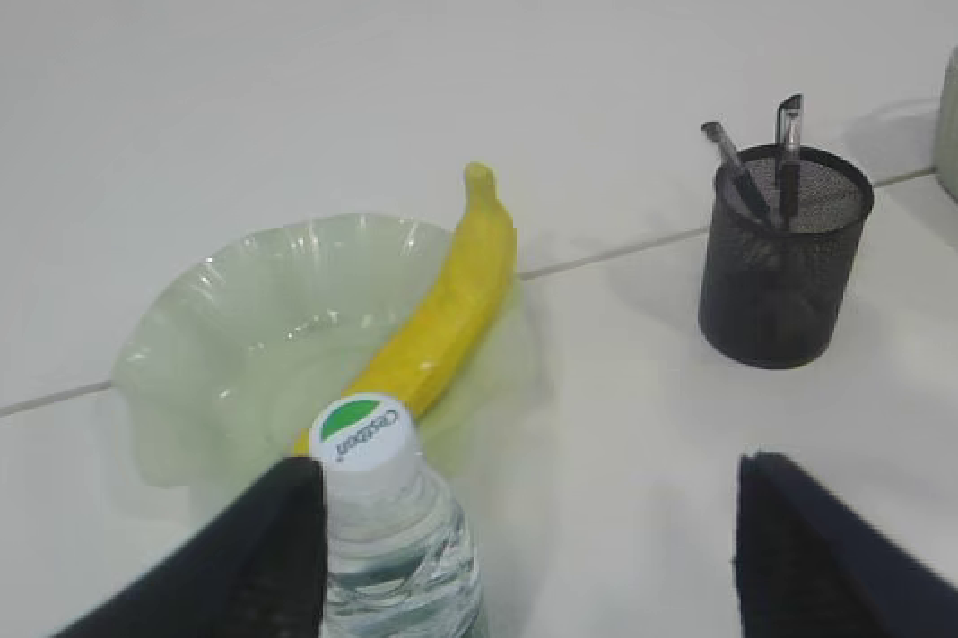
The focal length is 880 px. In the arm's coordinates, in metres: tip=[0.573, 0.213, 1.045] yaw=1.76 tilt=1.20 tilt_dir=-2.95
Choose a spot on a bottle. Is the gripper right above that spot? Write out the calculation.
Bottle: pixel (408, 628)
Where the gripper would land: below the image
Gap right in the image ≈ -0.039 m
Gap up in the image ≈ 0.076 m
Image right, in the arm's axes = (cos(yaw), sin(yaw)) = (cos(1.76), sin(1.76)) = (-0.188, 0.982)
Image up, in the arm's axes = (-sin(yaw), cos(yaw)) = (-0.982, -0.188)
Move = gap right × image right + gap up × image up = -0.039 × (-0.188, 0.982) + 0.076 × (-0.982, -0.188) = (-0.067, -0.053) m
Goal = tip + move = (0.573, 0.213) + (-0.067, -0.053) = (0.506, 0.160) m
Length of the move = √((-0.067)² + (-0.053)²) = 0.085 m
Lined up (within 0.02 m)? 0.085 ≥ 0.02, so no
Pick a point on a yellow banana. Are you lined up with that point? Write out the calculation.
Yellow banana: pixel (418, 359)
Where the gripper would land: below the image
Gap right in the image ≈ -0.055 m
Gap up in the image ≈ 0.254 m
Image right, in the arm's axes = (cos(yaw), sin(yaw)) = (cos(1.76), sin(1.76)) = (-0.188, 0.982)
Image up, in the arm's axes = (-sin(yaw), cos(yaw)) = (-0.982, -0.188)
Move = gap right × image right + gap up × image up = -0.055 × (-0.188, 0.982) + 0.254 × (-0.982, -0.188) = (-0.239, -0.102) m
Goal = tip + move = (0.573, 0.213) + (-0.239, -0.102) = (0.334, 0.111) m
Length of the move = √((-0.239)² + (-0.102)²) = 0.260 m
Lined up (within 0.02 m)? 0.260 ≥ 0.02, so no
